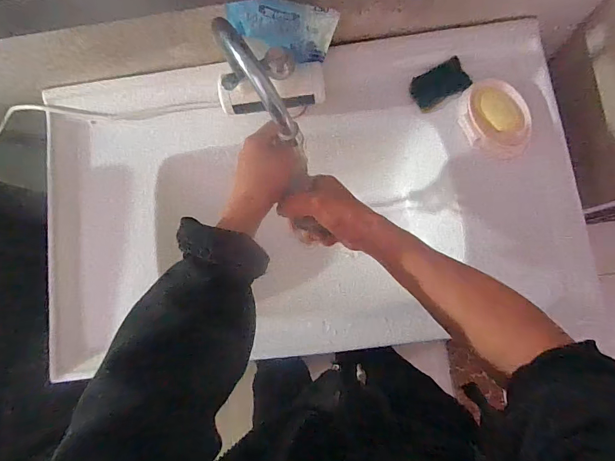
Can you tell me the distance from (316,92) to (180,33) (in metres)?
0.21

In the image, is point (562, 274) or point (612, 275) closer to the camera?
point (562, 274)

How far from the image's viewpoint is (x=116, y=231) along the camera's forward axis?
2.007 ft

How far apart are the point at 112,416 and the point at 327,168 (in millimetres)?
462

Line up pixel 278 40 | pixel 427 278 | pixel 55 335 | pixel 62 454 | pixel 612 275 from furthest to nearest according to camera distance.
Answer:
pixel 612 275 → pixel 55 335 → pixel 278 40 → pixel 427 278 → pixel 62 454

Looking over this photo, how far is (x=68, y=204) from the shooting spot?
1.969 feet

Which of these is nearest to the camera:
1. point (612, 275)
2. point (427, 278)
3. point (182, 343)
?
point (182, 343)

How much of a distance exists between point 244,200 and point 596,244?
55.41 inches

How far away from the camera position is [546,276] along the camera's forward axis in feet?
1.77

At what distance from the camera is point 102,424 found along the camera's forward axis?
0.905ft

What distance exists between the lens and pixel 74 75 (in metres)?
0.58

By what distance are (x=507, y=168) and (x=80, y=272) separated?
2.220ft

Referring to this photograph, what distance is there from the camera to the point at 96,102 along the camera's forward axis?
24.02 inches

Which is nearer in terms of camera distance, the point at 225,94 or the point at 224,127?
the point at 225,94

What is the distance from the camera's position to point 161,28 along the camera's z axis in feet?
1.65

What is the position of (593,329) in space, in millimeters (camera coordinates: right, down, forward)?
(396, 138, 516)

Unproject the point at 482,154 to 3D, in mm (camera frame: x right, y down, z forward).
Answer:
(267, -115, 565)

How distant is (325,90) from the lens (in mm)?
585

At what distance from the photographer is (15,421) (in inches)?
23.58

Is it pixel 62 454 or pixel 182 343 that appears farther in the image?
pixel 182 343

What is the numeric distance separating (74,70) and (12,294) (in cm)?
37.4

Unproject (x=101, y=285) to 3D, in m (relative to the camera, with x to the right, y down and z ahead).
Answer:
(-0.322, 0.085, 0.595)

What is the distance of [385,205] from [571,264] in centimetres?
28.6
